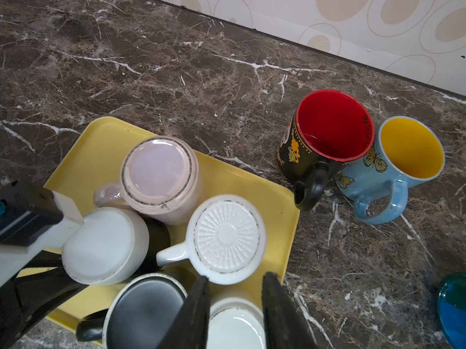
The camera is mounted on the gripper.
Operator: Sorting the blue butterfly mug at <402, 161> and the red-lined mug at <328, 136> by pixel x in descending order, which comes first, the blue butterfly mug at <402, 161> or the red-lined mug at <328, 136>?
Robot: The blue butterfly mug
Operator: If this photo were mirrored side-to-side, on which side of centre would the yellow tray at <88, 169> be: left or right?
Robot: Right
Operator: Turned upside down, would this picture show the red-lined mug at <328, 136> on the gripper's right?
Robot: No
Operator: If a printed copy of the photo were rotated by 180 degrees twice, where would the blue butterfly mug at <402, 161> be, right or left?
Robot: Right
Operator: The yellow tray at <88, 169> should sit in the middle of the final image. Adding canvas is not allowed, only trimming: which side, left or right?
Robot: Right
